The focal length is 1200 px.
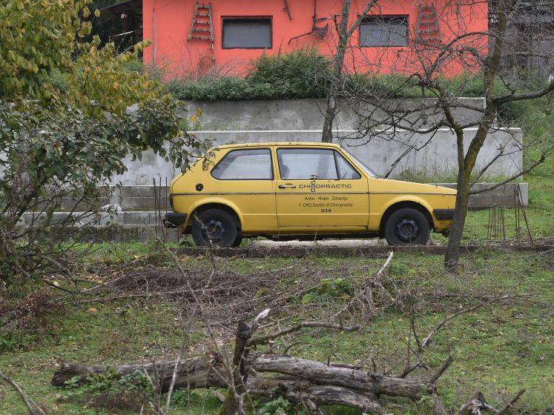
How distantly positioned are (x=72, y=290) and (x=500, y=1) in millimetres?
6144

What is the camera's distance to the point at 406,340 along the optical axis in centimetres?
1042

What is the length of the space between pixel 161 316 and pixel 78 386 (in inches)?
104

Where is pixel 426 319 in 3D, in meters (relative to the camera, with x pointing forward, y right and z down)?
(12.39, 1.54, 1.16)

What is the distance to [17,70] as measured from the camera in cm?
1325

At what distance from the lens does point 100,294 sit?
13.8 meters

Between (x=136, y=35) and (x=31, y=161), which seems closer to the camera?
(x=31, y=161)

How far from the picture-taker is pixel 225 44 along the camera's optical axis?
107ft

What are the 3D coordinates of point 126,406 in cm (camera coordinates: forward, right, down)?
(994, -125, 165)

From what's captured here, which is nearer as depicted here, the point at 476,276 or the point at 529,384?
the point at 529,384

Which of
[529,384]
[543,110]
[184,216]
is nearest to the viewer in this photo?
[529,384]

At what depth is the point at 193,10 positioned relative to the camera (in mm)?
32190

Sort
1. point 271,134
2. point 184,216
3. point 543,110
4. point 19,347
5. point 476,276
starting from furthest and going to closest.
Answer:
1. point 543,110
2. point 271,134
3. point 184,216
4. point 476,276
5. point 19,347

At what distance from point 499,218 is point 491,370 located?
8214mm

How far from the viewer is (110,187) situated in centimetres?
1455

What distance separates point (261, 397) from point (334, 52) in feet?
70.3

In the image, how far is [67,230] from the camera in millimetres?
13717

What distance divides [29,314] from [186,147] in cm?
530

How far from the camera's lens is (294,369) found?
8.95 meters

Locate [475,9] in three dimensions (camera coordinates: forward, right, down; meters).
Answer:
(28.48, 4.67, -4.67)

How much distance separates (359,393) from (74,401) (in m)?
2.57

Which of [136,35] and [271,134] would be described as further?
[136,35]

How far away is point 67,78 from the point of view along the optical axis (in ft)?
48.2
